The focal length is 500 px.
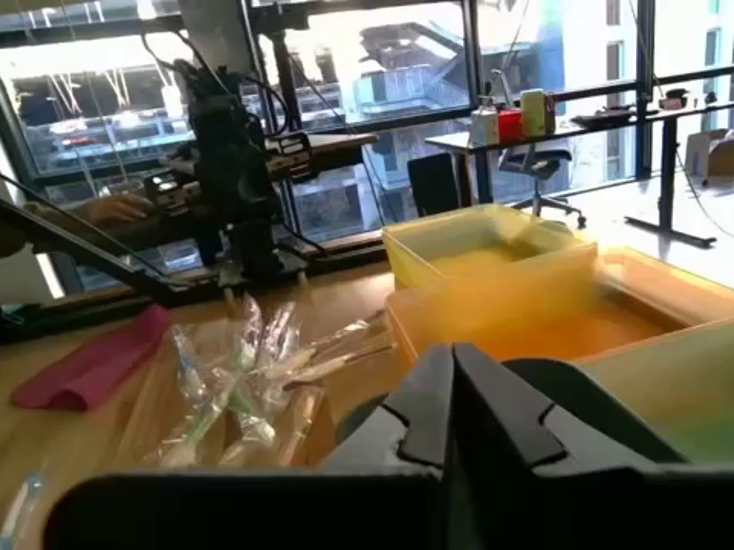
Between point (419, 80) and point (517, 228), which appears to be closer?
point (517, 228)

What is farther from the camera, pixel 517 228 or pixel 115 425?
pixel 517 228

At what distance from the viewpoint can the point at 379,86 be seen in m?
3.60

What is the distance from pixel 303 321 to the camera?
1.994 feet

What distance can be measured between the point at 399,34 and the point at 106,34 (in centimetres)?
188.7

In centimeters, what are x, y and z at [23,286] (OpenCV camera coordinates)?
(-191.6, 6.4, 294.2)

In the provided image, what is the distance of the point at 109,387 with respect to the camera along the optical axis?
519 mm

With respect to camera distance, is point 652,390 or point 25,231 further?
point 25,231

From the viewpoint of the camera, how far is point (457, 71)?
3661 millimetres

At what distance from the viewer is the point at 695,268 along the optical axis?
2.52 m

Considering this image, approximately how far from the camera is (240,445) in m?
0.38

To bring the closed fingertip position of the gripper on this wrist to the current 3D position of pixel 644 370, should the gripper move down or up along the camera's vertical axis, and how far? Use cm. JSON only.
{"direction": "down", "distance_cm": 4.5}

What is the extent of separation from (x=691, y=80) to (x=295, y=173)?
4.95 meters

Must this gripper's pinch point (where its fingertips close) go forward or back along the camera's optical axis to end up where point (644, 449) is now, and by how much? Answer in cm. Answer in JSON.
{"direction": "forward", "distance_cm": 11.4}

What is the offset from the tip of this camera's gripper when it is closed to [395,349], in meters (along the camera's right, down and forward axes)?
(0.009, 0.056, 0.388)

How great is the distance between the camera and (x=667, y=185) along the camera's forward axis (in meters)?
3.06

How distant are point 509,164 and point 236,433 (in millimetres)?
3380

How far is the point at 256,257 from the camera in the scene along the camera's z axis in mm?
736

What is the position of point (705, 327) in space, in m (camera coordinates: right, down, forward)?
(0.227, 0.035, 0.311)

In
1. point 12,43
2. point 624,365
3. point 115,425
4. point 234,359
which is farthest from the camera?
point 12,43

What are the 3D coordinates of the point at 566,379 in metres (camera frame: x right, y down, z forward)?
(0.118, 0.062, 0.283)

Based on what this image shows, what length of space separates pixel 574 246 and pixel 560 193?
4017mm

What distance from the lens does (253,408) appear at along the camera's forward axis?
1.348ft

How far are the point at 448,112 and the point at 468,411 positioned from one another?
388.8cm

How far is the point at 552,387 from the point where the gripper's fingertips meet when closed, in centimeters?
21.1

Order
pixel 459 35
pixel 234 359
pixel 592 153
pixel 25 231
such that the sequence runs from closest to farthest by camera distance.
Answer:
pixel 234 359 < pixel 25 231 < pixel 459 35 < pixel 592 153

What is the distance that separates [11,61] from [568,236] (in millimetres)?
3616
